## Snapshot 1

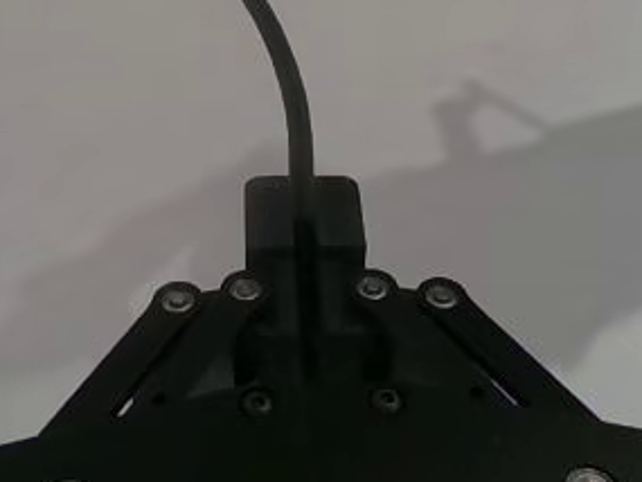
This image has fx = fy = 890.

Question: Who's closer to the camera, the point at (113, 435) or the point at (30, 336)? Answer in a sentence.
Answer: The point at (113, 435) sits closer.

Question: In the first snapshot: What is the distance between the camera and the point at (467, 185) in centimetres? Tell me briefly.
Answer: Roughly 31.7 centimetres.

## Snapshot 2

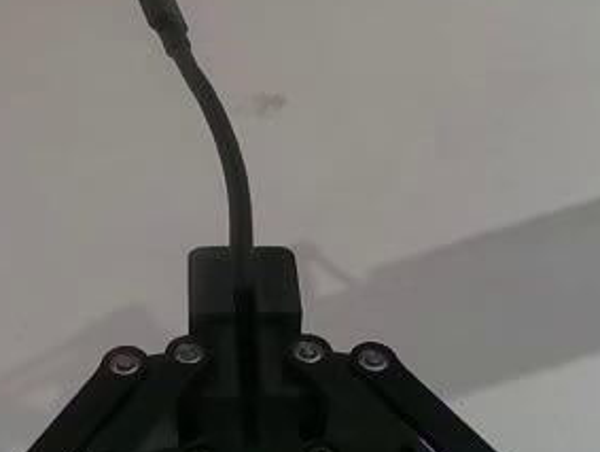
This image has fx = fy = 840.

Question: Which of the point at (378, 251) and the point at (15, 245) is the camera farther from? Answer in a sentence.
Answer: The point at (15, 245) sits farther back.

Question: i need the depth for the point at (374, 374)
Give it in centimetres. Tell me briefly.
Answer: 15.5 centimetres from the camera.

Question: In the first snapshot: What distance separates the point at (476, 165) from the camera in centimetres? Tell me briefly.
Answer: Close to 32.1 centimetres.

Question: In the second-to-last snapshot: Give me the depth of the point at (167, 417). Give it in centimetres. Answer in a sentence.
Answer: It's about 12.1 centimetres away.

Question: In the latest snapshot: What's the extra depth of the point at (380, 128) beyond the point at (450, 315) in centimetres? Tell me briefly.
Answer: By about 8.5 centimetres.

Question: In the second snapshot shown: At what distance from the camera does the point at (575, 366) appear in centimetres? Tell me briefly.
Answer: Around 30.4 centimetres.

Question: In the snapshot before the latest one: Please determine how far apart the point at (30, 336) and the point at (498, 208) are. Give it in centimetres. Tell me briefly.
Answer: Looks like 17.3 centimetres.

